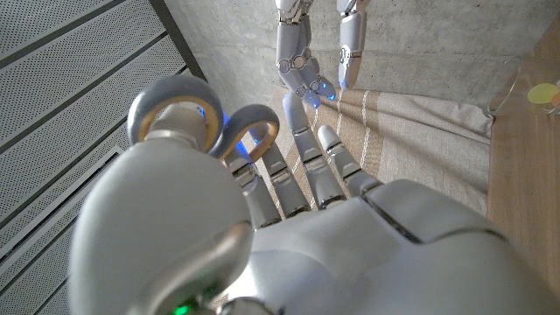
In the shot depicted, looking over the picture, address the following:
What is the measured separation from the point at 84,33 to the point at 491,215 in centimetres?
164.5

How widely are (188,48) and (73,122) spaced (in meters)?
0.749

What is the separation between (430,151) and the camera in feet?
2.085

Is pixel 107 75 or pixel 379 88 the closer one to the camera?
pixel 379 88

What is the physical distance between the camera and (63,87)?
0.910 m

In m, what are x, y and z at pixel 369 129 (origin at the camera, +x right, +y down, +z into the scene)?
(0.352, -0.111, 0.729)

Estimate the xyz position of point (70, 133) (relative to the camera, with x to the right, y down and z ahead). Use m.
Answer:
(-1.010, -0.130, 0.960)

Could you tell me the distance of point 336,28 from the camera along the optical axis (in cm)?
74.7

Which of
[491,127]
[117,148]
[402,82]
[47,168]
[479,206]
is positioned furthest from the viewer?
[117,148]

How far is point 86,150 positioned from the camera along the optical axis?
1020 millimetres

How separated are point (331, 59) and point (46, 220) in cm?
153.4

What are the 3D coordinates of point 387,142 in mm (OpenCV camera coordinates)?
(388, -64, 678)

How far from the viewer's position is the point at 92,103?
0.999m

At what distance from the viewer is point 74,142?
3.207 ft

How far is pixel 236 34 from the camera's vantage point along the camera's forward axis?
1.021 metres

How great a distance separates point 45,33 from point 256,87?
95.6 centimetres

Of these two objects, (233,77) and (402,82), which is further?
(233,77)

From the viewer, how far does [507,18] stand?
509mm

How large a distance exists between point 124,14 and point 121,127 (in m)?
0.544

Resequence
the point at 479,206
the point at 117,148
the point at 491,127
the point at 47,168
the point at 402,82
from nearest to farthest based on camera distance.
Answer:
the point at 479,206, the point at 491,127, the point at 402,82, the point at 47,168, the point at 117,148

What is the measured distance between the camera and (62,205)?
3.273ft

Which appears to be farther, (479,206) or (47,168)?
(47,168)

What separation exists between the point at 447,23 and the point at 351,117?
0.363 m
